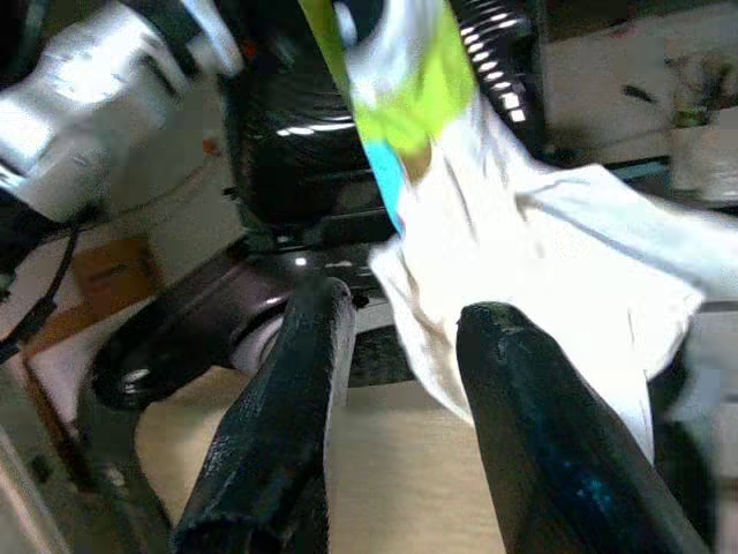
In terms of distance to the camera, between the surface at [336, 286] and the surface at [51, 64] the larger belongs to the surface at [51, 64].
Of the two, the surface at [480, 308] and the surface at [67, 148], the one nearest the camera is the surface at [480, 308].
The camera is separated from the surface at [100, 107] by 8.9 inches.
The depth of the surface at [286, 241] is 33.0 inches.
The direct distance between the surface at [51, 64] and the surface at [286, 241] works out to 24.5 inches.
